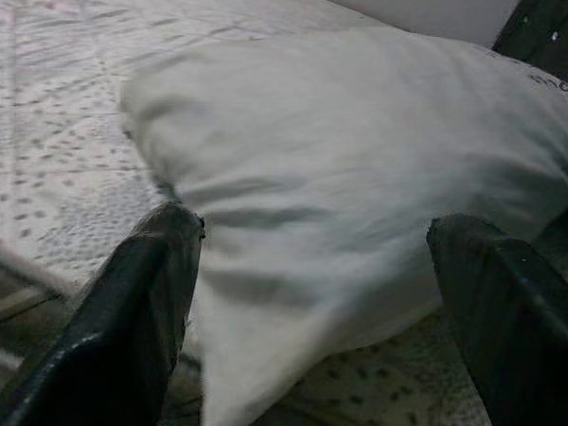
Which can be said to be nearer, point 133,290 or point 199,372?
point 133,290

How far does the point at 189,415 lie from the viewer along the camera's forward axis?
0.269m

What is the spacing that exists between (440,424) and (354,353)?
0.235 ft

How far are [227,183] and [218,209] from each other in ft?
0.061

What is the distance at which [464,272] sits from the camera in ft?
0.278

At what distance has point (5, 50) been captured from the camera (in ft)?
1.613

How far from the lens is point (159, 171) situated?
34.7 cm

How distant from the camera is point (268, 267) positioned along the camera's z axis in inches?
8.63

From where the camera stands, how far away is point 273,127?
0.849 ft

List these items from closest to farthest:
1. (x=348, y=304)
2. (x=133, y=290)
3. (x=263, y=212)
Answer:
(x=133, y=290)
(x=348, y=304)
(x=263, y=212)

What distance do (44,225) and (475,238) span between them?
1.059ft

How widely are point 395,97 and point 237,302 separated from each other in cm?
17.8

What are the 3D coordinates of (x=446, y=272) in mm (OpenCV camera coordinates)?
(40, 15, 96)

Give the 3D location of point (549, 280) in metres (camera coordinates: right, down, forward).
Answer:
(0.046, 0.012, 0.066)

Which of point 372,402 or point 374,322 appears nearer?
point 374,322

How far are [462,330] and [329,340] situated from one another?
109 millimetres

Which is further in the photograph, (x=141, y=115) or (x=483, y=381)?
(x=141, y=115)

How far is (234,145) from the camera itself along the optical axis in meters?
0.266

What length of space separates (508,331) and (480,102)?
0.295 metres

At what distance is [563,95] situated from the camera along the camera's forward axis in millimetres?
401

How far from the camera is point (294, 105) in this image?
0.266m

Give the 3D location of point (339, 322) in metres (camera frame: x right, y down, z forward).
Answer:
(0.027, 0.053, 0.188)

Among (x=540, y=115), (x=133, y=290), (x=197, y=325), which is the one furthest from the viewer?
(x=540, y=115)
